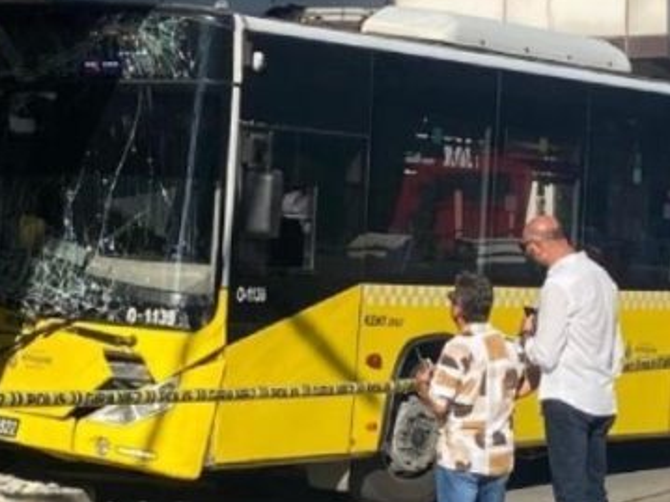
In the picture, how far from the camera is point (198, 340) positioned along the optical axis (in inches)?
420

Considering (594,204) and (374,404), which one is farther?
(594,204)

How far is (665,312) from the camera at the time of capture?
14.8 m

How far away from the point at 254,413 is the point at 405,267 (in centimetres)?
189

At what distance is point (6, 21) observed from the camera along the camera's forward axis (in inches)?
453

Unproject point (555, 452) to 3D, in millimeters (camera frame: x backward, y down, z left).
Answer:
(-8928, 1027, -1116)

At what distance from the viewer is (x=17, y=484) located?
11053 mm

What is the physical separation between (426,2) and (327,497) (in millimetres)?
10595

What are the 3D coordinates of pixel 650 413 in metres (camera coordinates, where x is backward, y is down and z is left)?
(-14.69, 1.35, -2.62)

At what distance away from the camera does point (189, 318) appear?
1071cm

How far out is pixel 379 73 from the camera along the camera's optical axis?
12.0 meters

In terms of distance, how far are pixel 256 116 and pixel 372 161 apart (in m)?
1.30

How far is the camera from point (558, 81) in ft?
44.9

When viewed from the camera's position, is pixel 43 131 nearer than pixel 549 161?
Yes

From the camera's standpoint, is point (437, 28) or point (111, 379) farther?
point (437, 28)

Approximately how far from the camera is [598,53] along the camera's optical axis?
1512cm

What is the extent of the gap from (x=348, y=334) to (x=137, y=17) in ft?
8.41

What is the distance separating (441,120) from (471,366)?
4.33 m

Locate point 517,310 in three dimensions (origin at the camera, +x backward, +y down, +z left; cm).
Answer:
(-1326, 45, -138)

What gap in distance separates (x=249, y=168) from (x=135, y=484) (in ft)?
10.0

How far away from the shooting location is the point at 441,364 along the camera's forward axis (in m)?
8.59
